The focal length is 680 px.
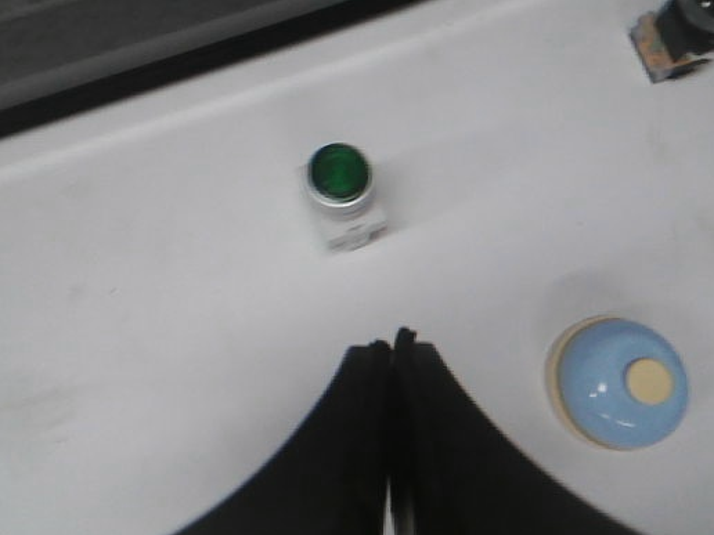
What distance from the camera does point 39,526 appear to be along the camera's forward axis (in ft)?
0.959

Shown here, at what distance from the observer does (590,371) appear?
296mm

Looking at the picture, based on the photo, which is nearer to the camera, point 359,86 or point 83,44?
point 83,44

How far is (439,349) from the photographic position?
31.7 centimetres

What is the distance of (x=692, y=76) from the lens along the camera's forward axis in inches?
13.74

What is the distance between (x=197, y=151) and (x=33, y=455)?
149 millimetres

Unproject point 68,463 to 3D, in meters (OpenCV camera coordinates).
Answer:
(-0.120, 0.082, 0.298)

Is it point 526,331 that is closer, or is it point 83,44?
point 83,44

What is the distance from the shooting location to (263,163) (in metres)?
0.328

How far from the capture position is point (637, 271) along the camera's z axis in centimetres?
32.7

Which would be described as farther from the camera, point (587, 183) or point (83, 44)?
point (587, 183)

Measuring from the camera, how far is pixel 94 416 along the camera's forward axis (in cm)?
30.3

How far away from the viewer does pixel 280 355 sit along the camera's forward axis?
0.312 meters

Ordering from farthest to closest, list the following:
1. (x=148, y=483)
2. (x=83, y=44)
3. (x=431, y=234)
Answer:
1. (x=431, y=234)
2. (x=148, y=483)
3. (x=83, y=44)

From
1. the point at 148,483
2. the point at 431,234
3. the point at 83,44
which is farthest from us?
the point at 431,234

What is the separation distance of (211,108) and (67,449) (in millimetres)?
165

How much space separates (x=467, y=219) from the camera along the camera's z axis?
327 mm

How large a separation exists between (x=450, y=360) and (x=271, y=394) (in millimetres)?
82

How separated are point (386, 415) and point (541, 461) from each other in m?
0.239

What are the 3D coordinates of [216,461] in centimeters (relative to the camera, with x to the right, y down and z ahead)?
(-6.0, 8.3, 30.3)

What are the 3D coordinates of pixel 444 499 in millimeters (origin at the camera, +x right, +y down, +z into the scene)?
(9, 23, 68)

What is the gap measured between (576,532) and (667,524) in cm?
29.0

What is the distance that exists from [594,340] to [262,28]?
0.214 metres
